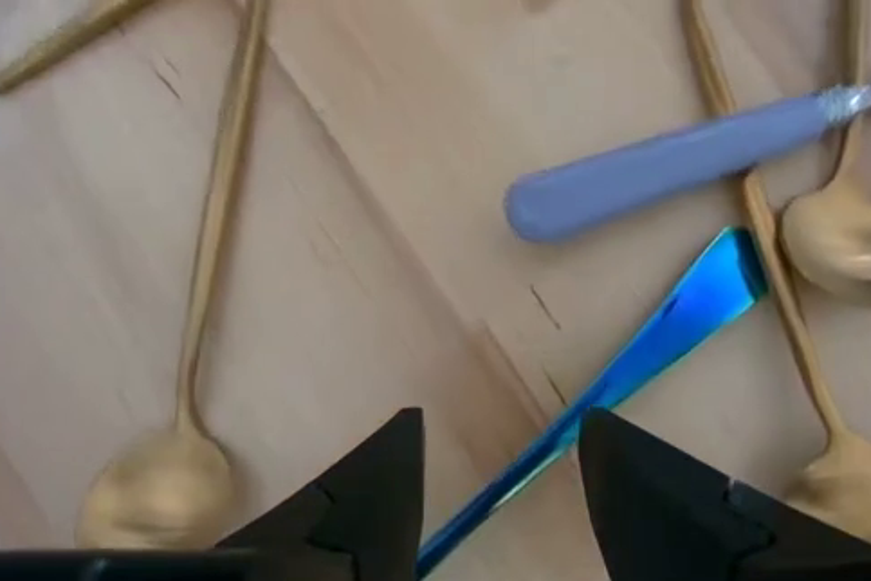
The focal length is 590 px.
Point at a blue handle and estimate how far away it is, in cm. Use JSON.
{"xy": [565, 199], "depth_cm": 14.6}
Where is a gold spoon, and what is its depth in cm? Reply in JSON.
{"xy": [862, 488], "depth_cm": 14.3}
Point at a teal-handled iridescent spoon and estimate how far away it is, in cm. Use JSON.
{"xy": [722, 287], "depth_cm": 15.6}
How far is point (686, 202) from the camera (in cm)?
16.3
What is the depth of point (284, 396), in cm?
16.0
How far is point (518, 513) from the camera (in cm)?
15.5
